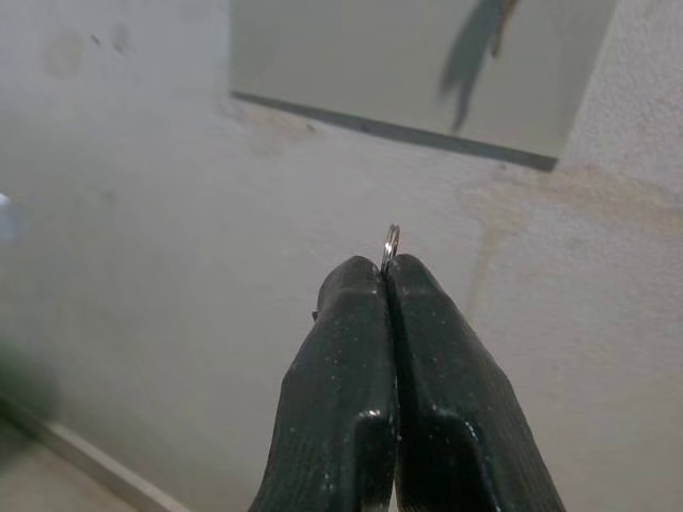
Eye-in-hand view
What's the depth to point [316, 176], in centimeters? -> 40.3
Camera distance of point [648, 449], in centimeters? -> 36.0
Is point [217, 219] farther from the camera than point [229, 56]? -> yes
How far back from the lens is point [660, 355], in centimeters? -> 33.2
